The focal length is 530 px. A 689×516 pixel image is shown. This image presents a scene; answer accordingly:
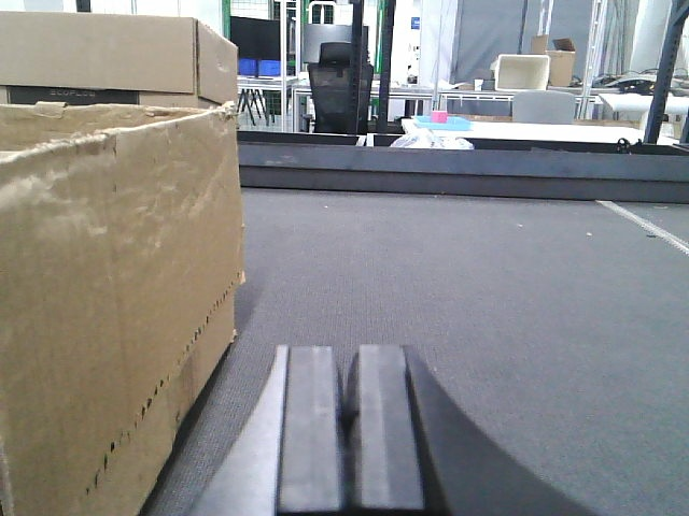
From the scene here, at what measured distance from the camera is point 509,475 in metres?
0.073

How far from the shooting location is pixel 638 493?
299 millimetres

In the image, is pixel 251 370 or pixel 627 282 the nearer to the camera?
pixel 251 370

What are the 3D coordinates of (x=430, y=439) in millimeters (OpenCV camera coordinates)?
(13, 30, 81)

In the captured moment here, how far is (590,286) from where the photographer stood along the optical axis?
599 mm

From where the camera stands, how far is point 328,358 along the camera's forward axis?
10.4cm

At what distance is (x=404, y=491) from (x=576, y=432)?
0.327 m

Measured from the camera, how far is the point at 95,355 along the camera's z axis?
0.693 ft

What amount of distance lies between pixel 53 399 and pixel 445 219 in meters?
0.668

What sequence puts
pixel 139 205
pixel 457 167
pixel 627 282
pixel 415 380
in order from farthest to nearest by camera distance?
pixel 457 167 > pixel 627 282 > pixel 139 205 > pixel 415 380

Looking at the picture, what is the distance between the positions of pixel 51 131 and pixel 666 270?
27.62 inches

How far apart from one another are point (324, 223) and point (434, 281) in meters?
0.279

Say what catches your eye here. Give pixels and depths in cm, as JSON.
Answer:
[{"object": "box", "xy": [108, 290], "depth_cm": 21.8}]

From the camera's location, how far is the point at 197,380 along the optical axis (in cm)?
30.7

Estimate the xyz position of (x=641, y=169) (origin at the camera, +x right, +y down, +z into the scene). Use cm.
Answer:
(53.6, -13.2, 97.4)

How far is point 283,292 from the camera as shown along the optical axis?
575 mm

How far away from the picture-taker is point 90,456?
227 millimetres

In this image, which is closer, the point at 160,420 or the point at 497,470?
the point at 497,470
